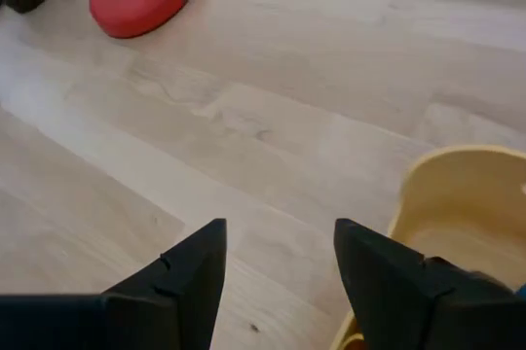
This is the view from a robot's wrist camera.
Operator: Relative to my gripper, is the half-hidden yellow bin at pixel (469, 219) on the left or the right?
Robot: right
Operator: What is the forward (approach-axis) distance from the jaw tips to the half-hidden yellow bin?
Robot: 69 mm
